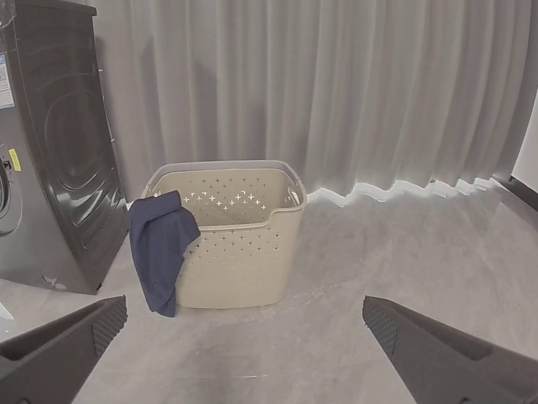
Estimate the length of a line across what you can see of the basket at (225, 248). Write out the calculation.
True size ≈ 42.3 cm
Edges: (224, 162), (227, 307)
Size in the image = √((227 - 224)² + (307 - 162)²) = 145 px
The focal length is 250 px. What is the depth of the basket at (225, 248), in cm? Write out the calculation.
Depth = focal length · true size / size in the image = 250 · 42.3 / 145 = 72.9 cm
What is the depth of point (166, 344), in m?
0.583
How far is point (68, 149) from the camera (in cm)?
61.4
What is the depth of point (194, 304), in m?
0.670
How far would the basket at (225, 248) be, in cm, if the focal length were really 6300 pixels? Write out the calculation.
Depth = focal length · true size / size in the image = 6300 · 42.3 / 145 = 1837.9 cm
